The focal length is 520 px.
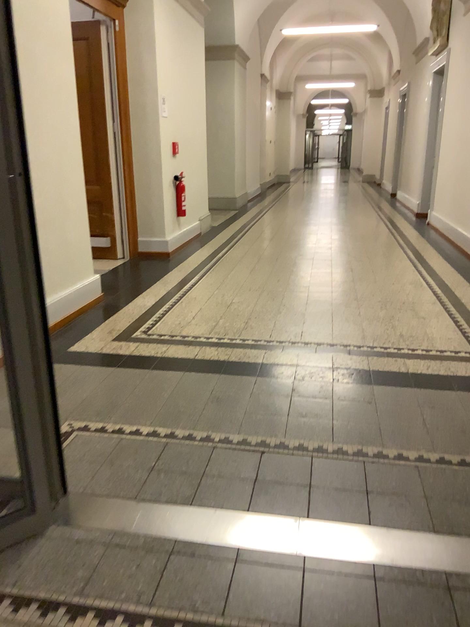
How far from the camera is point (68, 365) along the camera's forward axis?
117 inches

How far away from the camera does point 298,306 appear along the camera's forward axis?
4.00 m

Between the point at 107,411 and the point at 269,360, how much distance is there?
100cm

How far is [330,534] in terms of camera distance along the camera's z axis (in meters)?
1.63

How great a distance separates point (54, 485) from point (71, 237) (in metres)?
2.37

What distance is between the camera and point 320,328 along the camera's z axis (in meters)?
3.53

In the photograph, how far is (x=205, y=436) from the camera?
2.20 m

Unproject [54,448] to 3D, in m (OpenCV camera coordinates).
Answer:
(-0.59, 0.46, 1.69)

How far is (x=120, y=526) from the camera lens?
167 cm

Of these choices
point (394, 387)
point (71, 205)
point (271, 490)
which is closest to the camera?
point (271, 490)

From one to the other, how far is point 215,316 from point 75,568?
2.39 metres

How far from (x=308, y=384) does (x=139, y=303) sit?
1.82 meters

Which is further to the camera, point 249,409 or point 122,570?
point 249,409

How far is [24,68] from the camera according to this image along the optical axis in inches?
125

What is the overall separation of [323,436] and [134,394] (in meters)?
0.97

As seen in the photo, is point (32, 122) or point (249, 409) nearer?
point (249, 409)

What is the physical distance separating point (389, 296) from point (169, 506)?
2972mm

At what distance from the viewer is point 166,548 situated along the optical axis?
158 centimetres

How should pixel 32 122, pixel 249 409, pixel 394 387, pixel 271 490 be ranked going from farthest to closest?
pixel 32 122, pixel 394 387, pixel 249 409, pixel 271 490

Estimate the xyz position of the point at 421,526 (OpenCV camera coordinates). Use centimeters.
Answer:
(61, 71, 168)

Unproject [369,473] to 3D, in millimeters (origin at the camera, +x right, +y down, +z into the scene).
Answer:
(509, 623, 1947)

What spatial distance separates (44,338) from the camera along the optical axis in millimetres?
1646
